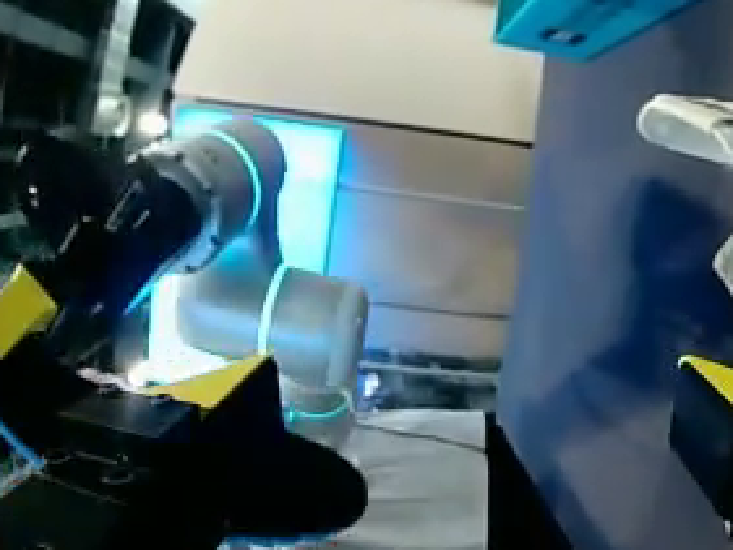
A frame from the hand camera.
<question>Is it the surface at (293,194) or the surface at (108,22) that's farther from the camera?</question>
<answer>the surface at (108,22)</answer>
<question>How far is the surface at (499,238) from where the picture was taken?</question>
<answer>~2.09 m</answer>
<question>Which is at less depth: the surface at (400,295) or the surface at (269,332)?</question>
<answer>the surface at (269,332)</answer>
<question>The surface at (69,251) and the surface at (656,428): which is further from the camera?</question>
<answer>the surface at (656,428)</answer>
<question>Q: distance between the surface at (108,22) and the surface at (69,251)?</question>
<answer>~6.10 m</answer>
